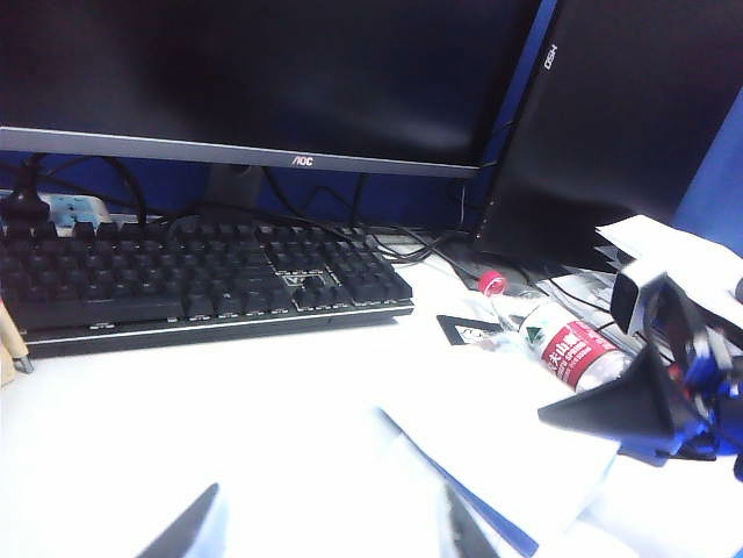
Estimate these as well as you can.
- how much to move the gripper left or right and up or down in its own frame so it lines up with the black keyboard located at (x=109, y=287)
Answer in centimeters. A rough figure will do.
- Left: 20 cm and down: 13 cm.
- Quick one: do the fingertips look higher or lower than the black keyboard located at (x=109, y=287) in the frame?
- Lower.
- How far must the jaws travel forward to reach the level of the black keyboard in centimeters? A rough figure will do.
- 29 cm.
